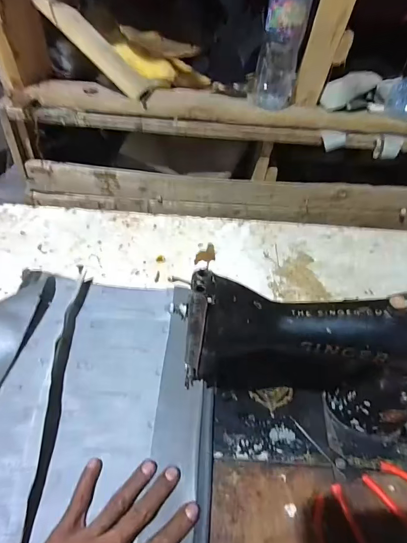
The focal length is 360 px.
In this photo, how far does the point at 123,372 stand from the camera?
0.46m

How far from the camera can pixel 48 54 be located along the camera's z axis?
0.64 metres

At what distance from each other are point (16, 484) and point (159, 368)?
19.0 centimetres

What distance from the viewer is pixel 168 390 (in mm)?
443

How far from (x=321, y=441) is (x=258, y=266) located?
284 millimetres

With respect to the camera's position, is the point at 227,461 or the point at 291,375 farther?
the point at 291,375

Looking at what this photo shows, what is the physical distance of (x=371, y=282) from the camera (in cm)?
58.9

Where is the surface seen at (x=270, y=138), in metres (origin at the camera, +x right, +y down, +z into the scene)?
(0.127, -0.250, 0.673)

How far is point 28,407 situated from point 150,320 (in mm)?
185

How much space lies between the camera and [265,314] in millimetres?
330

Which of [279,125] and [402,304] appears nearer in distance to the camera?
[402,304]

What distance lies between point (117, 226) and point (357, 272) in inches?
17.00

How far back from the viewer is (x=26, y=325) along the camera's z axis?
0.48 meters

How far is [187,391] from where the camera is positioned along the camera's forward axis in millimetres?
442

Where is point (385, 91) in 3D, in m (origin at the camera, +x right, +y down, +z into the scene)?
(0.345, -0.341, 0.674)

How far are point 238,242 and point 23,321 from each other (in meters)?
0.37

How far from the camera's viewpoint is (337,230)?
2.227 ft

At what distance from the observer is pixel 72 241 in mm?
621

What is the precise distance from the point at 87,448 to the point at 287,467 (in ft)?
0.74

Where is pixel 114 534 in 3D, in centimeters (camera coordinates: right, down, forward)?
(-8.1, 24.0, 32.2)

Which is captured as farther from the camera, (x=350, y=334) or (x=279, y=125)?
(x=279, y=125)

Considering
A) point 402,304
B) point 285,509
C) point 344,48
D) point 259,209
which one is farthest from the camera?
point 259,209

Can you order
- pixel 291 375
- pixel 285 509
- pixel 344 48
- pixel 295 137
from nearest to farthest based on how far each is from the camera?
pixel 285 509, pixel 291 375, pixel 344 48, pixel 295 137
